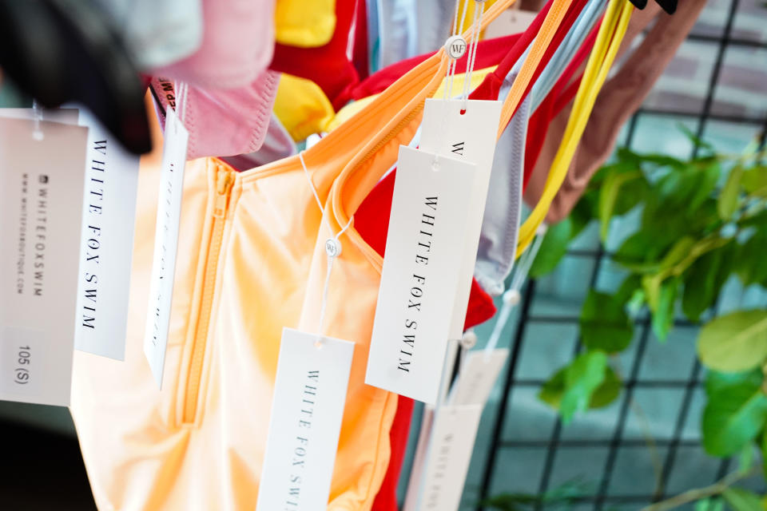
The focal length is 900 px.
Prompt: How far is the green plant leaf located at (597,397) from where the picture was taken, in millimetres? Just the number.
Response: 708

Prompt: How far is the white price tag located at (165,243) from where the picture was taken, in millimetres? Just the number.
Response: 306

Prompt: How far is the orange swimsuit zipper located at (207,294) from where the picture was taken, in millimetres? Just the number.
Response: 373

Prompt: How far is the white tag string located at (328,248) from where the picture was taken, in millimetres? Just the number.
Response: 340

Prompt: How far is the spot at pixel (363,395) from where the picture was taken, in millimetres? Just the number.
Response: 361

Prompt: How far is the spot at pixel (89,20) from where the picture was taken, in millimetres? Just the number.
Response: 208

